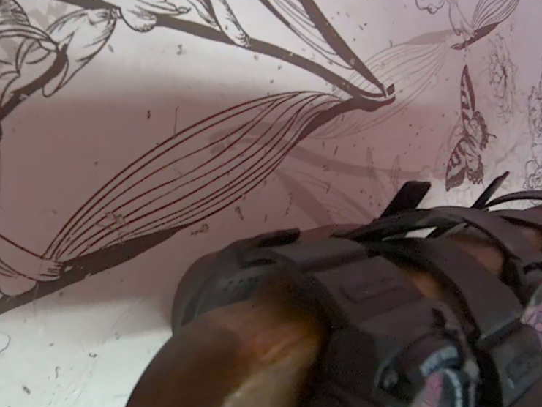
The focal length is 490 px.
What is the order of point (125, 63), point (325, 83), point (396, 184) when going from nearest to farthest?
1. point (125, 63)
2. point (325, 83)
3. point (396, 184)

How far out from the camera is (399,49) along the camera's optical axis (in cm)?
32.3

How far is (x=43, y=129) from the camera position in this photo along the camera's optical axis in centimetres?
15.1

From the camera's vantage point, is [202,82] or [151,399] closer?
[151,399]

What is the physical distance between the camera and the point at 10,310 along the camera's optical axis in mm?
140

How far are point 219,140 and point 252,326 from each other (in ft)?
0.389

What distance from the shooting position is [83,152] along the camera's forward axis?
6.36 inches

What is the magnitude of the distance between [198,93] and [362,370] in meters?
0.133

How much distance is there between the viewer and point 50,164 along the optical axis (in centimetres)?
15.2

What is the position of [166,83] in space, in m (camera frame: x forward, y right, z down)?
(0.190, -0.042, -0.044)

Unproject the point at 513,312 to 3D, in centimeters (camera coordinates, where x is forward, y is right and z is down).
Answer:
(15.3, 6.5, 2.9)

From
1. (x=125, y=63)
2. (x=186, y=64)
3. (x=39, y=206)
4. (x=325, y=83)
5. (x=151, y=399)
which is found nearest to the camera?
(x=151, y=399)

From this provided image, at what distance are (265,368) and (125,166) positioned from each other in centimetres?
10.3

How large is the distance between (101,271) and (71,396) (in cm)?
4.0

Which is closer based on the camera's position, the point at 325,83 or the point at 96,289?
the point at 96,289

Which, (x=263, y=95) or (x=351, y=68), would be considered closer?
(x=263, y=95)

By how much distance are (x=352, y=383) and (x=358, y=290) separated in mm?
22

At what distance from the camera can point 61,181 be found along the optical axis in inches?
6.09

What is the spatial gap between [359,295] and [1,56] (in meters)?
0.124

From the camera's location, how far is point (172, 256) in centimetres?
18.7

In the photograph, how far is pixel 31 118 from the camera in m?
0.148

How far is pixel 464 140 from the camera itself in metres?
0.382

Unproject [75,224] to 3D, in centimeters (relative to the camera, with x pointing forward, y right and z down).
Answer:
(15.8, -6.7, 0.7)
